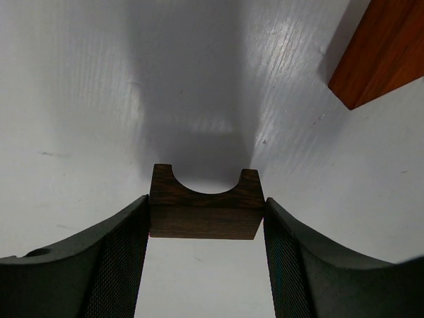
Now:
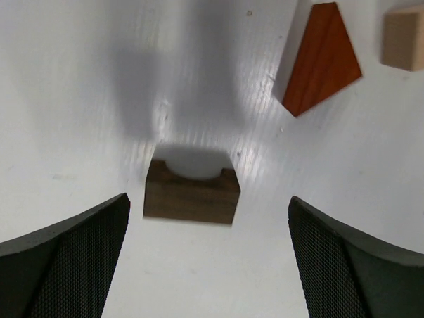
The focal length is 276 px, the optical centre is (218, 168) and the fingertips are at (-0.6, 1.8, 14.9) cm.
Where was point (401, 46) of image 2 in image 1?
out of view
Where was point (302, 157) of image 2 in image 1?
[340, 150]
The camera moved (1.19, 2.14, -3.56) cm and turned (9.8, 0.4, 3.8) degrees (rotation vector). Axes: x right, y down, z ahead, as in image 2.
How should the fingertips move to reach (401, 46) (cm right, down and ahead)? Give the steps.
In image 1: out of view, so can't triangulate
Depth by eye ≈ 15.6 cm
Right of the camera ≈ 10.5 cm
Down from the camera ≈ -7.0 cm
Offset = (right, down, depth) − fingertips = (10.5, -7.0, 15.6) − (-0.6, 1.8, 14.9) = (11.1, -8.8, 0.7) cm
Between the fingers? no
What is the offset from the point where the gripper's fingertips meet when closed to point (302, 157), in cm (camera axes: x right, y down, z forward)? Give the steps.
In image 1: (340, 150)
Lens distortion: small
With the camera's turn undone = (340, 150) rotated by (-9.8, -0.4, -3.8) degrees = (338, 189)
Shift in x = 338 − 302 = 36 px
Pixels from centre = 338 − 218 = 120 px
Depth = (focal length × move right − pixels from centre × move ahead) ÷ shift = (276 × 1.19 − 120 × (-3.56)) ÷ 36 = (328.44 − (-427.2)) ÷ 36 = 755.64 ÷ 36 = 21.0 cm
Right of the camera = (x − centre x) × depth ÷ focal length = (302 − 218) × 21.0 ÷ 276 = 6.4 cm
Down from the camera = (y − centre y) × depth ÷ focal length = (157 − 168) × 21.0 ÷ 276 = -0.8 cm
Offset = (right, down, depth) − fingertips = (6.4, -0.8, 21.0) − (-0.6, 1.8, 14.9) = (7.0, -2.6, 6.1) cm
Between the fingers? no
